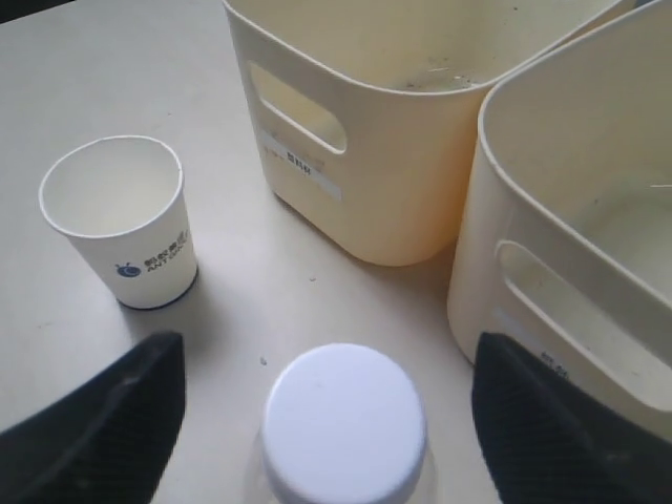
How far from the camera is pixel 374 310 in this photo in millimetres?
313

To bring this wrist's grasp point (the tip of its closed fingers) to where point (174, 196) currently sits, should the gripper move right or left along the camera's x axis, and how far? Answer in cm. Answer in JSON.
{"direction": "left", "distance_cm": 8.1}

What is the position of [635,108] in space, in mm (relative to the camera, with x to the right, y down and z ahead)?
(185, -75, 321)

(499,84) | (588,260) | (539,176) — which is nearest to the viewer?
(588,260)

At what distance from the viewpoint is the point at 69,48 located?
51.6cm

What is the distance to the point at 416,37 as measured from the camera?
44.9cm

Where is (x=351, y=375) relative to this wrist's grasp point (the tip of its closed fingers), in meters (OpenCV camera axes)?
(0.005, 0.003, 0.005)

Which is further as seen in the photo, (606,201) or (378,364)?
(606,201)

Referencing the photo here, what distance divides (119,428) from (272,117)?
0.235m

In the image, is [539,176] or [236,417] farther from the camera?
[539,176]

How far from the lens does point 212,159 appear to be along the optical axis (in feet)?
1.332

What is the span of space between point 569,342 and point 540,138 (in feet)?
0.399

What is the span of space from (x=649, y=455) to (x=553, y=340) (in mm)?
146

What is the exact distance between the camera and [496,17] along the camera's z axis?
431 millimetres

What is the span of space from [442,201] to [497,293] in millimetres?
72

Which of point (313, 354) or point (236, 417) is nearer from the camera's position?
point (313, 354)

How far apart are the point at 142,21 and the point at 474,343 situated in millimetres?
481

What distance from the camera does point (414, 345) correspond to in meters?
0.297

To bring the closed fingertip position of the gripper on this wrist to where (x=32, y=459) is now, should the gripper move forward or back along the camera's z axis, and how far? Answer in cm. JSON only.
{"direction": "back", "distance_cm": 5.3}

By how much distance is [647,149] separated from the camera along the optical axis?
359 mm

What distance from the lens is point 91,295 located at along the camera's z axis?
325 millimetres

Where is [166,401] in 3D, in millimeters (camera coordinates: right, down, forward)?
(-34, 35, 107)

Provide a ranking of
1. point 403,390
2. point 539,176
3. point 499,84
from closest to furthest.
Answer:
point 403,390, point 499,84, point 539,176

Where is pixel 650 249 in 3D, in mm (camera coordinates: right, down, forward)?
(208, 12, 344)

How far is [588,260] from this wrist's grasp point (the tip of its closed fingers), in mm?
96

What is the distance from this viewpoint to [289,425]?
117 millimetres

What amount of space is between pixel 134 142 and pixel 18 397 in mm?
152
